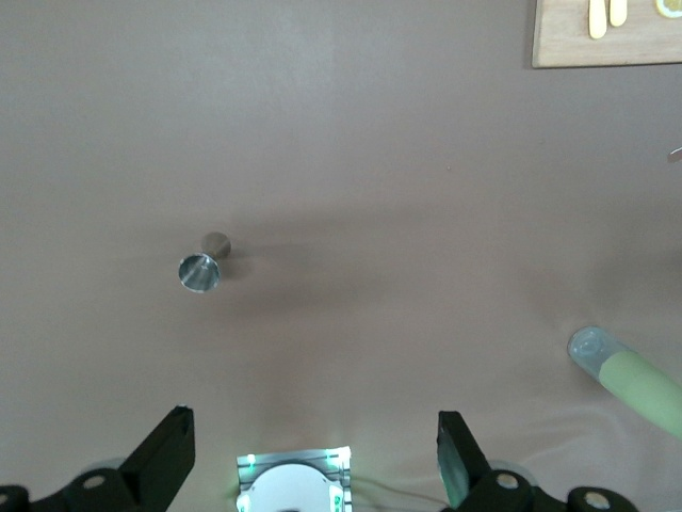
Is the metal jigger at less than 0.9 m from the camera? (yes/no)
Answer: yes
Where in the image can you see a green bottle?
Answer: x=629, y=378
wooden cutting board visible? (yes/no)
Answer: yes
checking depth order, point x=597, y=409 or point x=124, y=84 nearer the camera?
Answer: point x=124, y=84
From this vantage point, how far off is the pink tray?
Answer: This photo doesn't show any pink tray.
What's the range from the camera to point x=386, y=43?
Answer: about 0.530 m
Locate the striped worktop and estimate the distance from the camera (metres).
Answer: No striped worktop in view, so I can't say.
